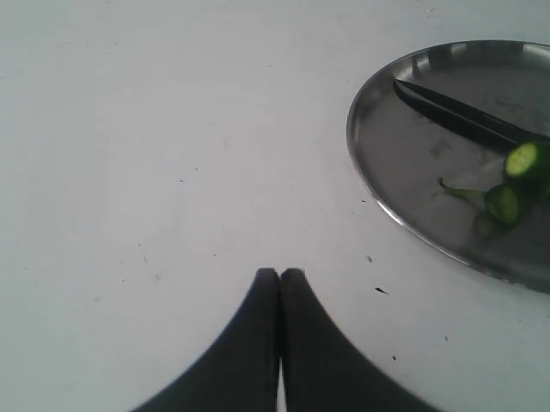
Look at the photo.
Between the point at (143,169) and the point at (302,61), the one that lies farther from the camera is the point at (302,61).
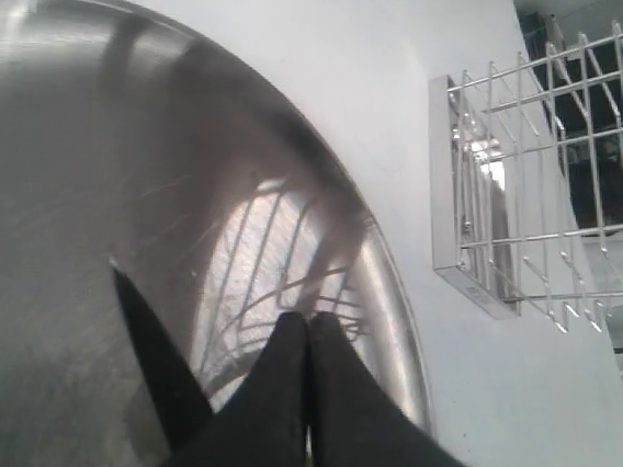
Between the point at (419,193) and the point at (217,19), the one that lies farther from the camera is the point at (419,193).
